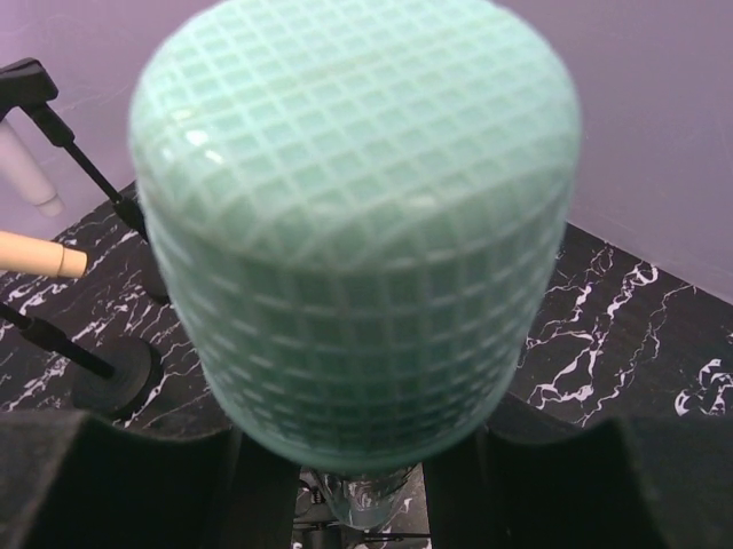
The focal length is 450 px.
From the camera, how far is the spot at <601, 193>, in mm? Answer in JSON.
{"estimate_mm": 513}
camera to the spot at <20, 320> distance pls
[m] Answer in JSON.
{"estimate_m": 0.431}
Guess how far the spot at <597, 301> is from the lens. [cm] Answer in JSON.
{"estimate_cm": 51.1}
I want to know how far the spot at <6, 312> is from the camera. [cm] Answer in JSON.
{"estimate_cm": 42.0}
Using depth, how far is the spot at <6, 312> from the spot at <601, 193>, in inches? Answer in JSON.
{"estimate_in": 24.9}
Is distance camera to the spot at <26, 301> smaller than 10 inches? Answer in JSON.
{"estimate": false}
